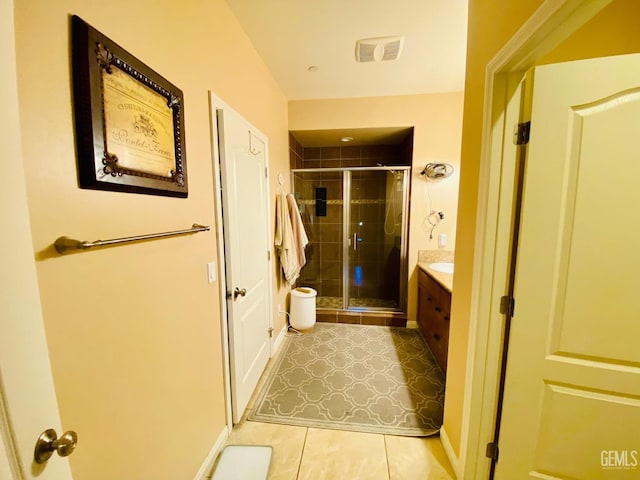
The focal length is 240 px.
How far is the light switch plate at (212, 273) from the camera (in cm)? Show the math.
Edges: (211, 262), (212, 282)
Real span ≈ 12.1 cm
Span in the image = √((212 − 211)² + (282 − 262)²) = 20 px
Distance = focal length × real span / span in the image = 240 × 12.1 / 20 = 145.2 cm
